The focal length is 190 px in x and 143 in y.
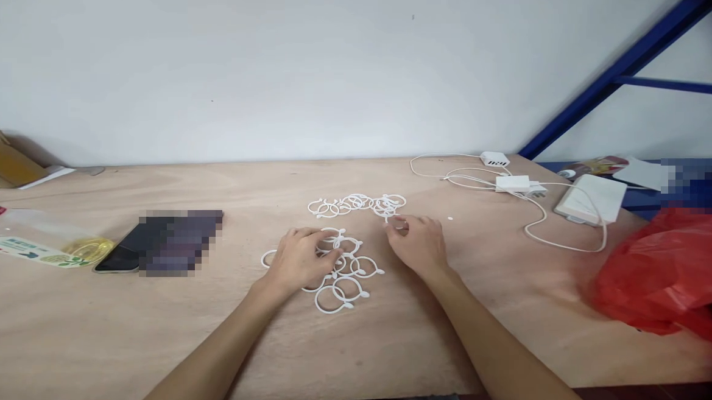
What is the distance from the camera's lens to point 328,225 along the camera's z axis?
374 mm

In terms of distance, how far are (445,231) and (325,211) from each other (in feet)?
0.803

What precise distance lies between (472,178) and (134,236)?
79.9cm

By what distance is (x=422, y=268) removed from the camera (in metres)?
0.279

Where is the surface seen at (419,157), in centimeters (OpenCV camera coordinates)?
(19.1, -17.6, 64.4)

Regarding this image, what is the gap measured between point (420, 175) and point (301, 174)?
0.328 metres

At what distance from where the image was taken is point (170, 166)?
47.3 cm

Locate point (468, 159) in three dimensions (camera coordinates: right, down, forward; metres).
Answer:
(0.340, -0.167, 0.663)

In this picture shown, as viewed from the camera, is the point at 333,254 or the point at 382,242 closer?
the point at 333,254

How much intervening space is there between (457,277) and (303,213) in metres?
0.288

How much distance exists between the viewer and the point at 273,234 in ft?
1.114

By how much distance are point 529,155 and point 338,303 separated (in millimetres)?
809

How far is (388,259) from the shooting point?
0.336 m

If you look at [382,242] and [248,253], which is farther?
[382,242]

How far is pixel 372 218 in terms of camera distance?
406 mm

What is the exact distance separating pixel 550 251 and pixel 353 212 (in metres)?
0.354

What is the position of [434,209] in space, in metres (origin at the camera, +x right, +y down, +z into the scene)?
(0.168, 0.029, 0.453)

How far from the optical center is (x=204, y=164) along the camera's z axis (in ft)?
1.656

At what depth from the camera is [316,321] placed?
24.1cm

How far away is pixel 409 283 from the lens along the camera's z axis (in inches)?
12.05
